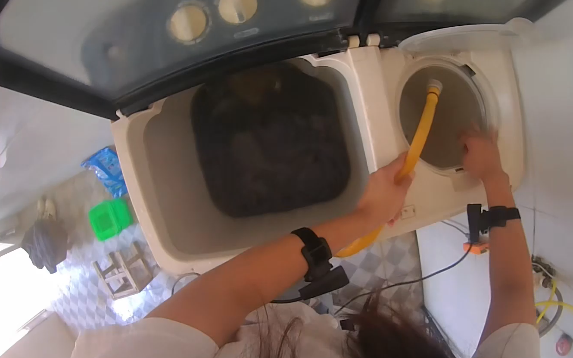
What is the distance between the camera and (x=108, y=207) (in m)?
1.17

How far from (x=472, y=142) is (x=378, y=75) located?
0.756 ft

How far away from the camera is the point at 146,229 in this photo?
0.46 metres

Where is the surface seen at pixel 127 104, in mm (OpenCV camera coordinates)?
(-294, -139, 411)

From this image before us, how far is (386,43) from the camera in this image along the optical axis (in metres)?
0.39

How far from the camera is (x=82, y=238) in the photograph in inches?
51.91

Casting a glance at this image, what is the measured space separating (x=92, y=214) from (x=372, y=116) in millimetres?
1452

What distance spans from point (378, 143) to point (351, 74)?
12.8 centimetres

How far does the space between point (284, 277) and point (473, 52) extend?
56.9 centimetres

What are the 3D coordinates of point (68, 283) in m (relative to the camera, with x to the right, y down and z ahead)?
(-1.663, 0.731, 1.366)

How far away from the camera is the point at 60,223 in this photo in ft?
4.14

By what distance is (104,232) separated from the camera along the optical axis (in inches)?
46.75

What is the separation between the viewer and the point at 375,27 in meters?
0.37

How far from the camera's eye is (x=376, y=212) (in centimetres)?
36.3

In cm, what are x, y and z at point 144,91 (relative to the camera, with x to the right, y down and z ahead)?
(-25.3, -15.7, 40.4)

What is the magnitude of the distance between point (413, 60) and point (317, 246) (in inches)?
16.19

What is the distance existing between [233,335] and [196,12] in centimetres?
43.3

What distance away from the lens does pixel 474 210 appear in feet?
1.27
